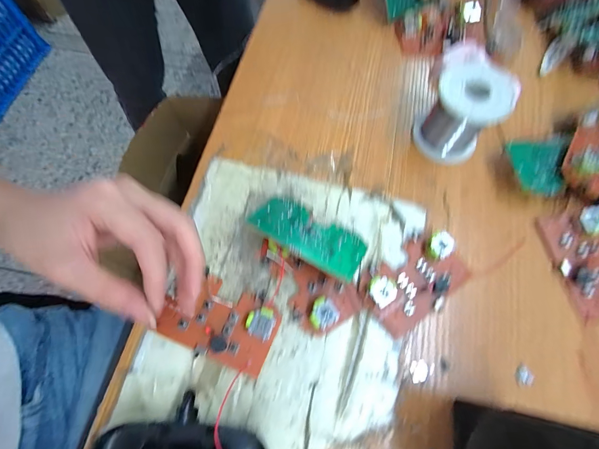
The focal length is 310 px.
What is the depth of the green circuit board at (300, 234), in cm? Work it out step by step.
Edge pixels: (257, 207), (361, 264)
Real size ~ 9.4 cm
Size in pixels = sqrt((361 - 257)**2 + (264 - 207)**2) = 119 px
Distance = focal length * real size / size in pixels = 310 * 9.4 / 119 = 24.5 cm
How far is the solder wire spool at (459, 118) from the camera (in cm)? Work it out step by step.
Edge pixels: (492, 63), (437, 162)
Real size ~ 10.3 cm
Size in pixels = sqrt((492 - 437)**2 + (162 - 63)**2) = 113 px
Distance = focal length * real size / size in pixels = 310 * 10.3 / 113 = 28.3 cm
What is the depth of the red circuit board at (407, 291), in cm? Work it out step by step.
Edge pixels: (373, 315), (456, 254)
Real size ~ 8.2 cm
Size in pixels = sqrt((456 - 373)**2 + (315 - 254)**2) = 103 px
Distance = focal length * real size / size in pixels = 310 * 8.2 / 103 = 24.7 cm
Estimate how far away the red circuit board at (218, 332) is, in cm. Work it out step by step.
Edge pixels: (167, 296), (272, 345)
Real size ~ 8.8 cm
Size in pixels = sqrt((272 - 167)**2 + (345 - 296)**2) = 116 px
Distance = focal length * real size / size in pixels = 310 * 8.8 / 116 = 23.5 cm
